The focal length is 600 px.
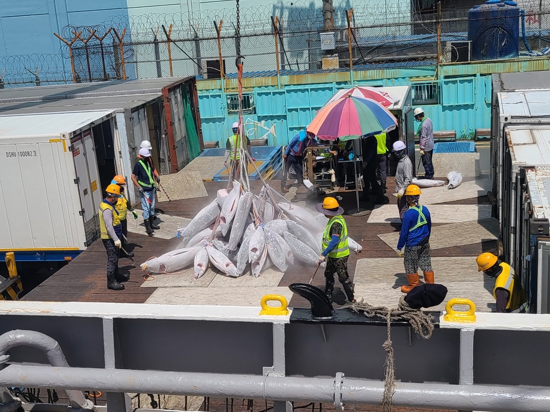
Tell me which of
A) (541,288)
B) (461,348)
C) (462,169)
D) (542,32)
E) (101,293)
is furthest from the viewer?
(542,32)

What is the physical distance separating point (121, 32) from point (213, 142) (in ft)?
36.9

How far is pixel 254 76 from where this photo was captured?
21359mm

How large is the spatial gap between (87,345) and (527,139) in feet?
21.1

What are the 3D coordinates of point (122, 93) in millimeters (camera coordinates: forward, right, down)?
(15867, -4027, -2966)

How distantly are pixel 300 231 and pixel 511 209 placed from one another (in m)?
3.24

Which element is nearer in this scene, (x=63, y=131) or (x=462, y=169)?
(x=63, y=131)

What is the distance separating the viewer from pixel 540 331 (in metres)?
3.86

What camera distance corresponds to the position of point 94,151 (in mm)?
11133

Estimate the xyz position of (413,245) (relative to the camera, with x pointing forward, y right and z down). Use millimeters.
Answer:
(7641, 1762, 508)

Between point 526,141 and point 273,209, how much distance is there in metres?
3.97

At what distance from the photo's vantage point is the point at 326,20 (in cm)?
2405

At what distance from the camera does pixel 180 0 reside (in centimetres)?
2792

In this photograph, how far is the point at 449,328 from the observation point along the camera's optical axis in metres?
3.97

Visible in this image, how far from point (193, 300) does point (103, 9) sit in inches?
971

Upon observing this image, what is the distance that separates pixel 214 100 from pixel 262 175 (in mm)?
6897

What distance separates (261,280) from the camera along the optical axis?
350 inches

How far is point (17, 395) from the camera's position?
17.5 ft

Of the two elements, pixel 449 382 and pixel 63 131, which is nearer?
pixel 449 382

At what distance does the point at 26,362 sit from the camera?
468 centimetres

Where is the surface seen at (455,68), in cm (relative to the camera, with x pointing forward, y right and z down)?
(1936, 579, -443)

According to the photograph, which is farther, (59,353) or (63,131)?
(63,131)

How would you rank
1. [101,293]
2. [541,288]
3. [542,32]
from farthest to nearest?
[542,32] → [101,293] → [541,288]
